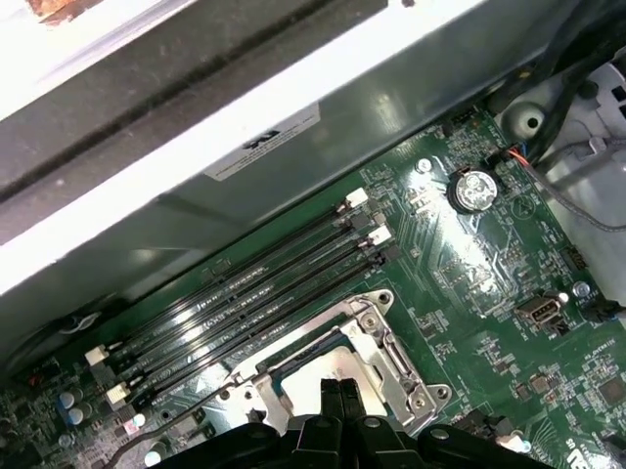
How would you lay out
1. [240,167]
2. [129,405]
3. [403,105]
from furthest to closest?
1. [129,405]
2. [403,105]
3. [240,167]

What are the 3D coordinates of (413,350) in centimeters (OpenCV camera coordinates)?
(5.1, 5.6, 19.6)

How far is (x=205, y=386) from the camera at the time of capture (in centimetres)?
19.7

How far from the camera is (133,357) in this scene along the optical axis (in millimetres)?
195

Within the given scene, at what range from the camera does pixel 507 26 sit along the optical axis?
116mm

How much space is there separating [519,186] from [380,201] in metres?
0.073

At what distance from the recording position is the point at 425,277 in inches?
7.77

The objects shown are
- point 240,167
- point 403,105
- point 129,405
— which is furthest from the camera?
point 129,405

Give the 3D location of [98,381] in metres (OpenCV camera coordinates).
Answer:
(-0.110, 0.073, 0.197)

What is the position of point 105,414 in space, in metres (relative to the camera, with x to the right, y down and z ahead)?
(-0.107, 0.090, 0.198)

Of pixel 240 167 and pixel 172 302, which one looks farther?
pixel 172 302

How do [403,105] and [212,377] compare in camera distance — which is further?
[212,377]

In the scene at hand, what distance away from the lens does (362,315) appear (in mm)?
192

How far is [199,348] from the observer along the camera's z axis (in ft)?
0.646

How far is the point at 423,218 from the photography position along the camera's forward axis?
19.8 cm

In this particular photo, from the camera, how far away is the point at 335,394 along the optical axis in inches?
5.29

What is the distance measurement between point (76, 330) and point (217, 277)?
6.7 cm

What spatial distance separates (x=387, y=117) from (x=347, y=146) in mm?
18

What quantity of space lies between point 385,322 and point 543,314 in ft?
0.243

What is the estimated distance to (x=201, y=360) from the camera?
197 mm

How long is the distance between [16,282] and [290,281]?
0.489ft

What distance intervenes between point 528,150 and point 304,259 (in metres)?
0.136
